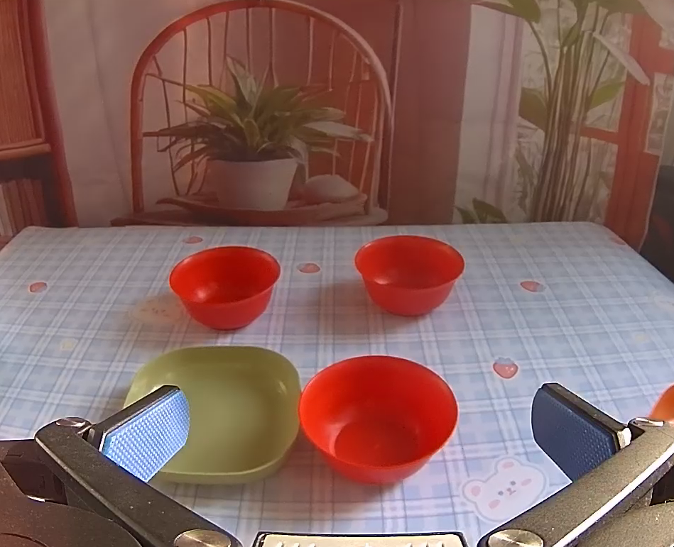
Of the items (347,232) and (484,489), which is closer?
(484,489)

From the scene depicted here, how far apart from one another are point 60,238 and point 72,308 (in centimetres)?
22.1

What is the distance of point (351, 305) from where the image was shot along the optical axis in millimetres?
590

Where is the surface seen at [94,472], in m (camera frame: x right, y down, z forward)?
(-0.037, 0.030, 0.071)

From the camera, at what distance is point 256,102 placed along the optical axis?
0.769m

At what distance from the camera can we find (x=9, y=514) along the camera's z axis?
0.056 metres

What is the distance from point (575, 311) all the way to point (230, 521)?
430 mm

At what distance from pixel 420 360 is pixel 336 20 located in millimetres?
496

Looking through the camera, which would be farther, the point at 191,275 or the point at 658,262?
the point at 658,262

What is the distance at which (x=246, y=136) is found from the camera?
797mm

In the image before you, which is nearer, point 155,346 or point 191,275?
point 155,346

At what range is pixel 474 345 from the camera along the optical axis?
20.54 inches

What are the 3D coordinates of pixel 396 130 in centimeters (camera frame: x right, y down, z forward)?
(9.1, -22.0, 80.6)

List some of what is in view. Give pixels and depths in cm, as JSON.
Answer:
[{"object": "green plate", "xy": [221, 399], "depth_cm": 45.1}]

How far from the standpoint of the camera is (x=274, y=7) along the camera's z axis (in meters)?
0.695

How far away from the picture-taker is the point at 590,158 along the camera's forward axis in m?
0.817

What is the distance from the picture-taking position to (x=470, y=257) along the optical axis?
26.68 inches

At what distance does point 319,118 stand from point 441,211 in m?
0.258
